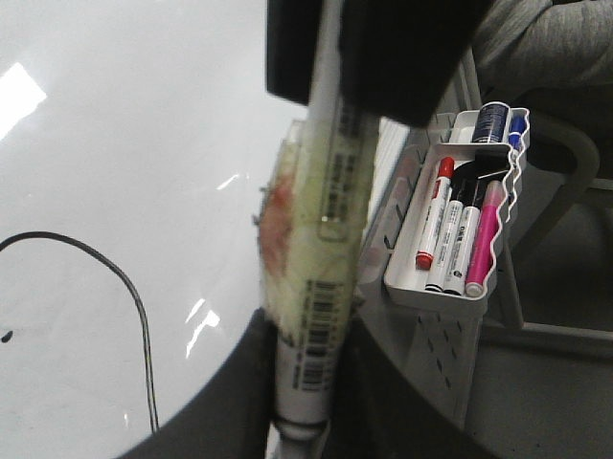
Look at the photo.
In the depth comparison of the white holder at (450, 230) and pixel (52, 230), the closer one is pixel (52, 230).
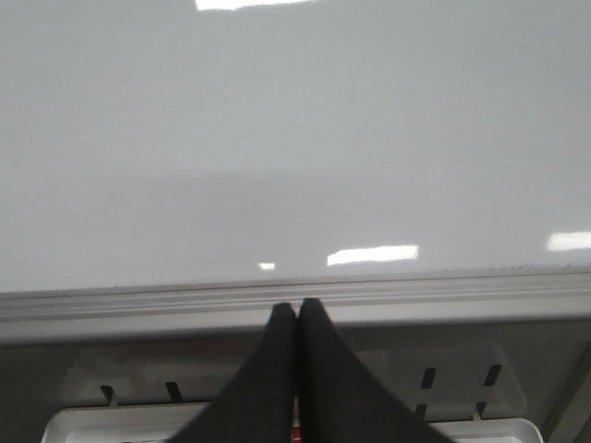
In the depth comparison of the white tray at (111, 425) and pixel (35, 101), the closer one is pixel (35, 101).
